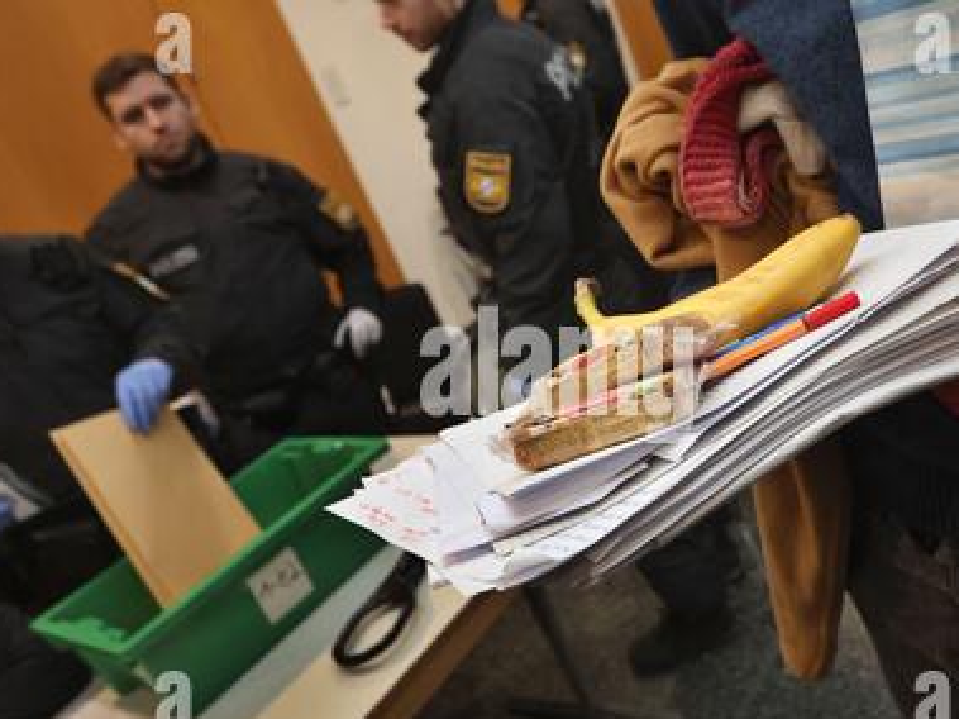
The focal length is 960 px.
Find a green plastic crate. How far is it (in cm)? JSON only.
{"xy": [228, 593], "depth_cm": 100.3}
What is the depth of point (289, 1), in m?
0.557
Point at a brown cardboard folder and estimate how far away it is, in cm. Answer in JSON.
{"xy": [158, 500], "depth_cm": 109.0}
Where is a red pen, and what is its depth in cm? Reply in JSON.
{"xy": [780, 335], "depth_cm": 48.2}
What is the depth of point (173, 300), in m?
1.406
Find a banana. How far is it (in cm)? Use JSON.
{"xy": [745, 289], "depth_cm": 50.2}
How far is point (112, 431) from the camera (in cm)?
107.4
